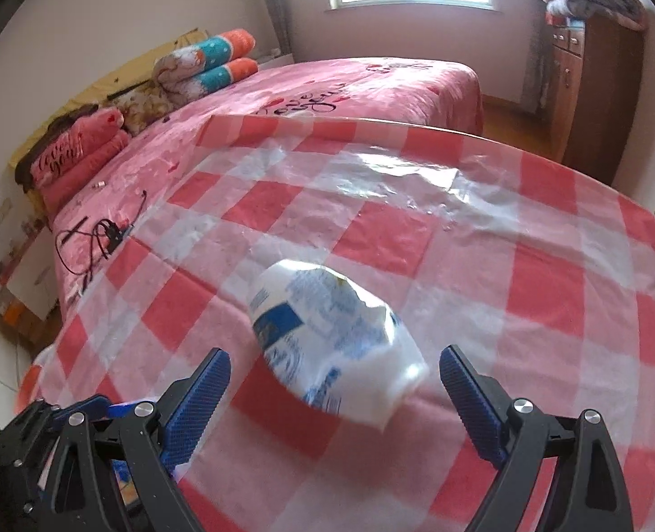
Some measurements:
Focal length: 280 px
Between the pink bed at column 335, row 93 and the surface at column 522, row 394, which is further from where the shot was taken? pink bed at column 335, row 93
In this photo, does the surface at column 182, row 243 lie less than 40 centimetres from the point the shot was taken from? yes
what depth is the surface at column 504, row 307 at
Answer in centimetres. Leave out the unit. 13.0
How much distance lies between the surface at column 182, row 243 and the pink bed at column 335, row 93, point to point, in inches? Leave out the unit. 28.4
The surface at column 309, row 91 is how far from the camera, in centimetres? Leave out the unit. 80.4
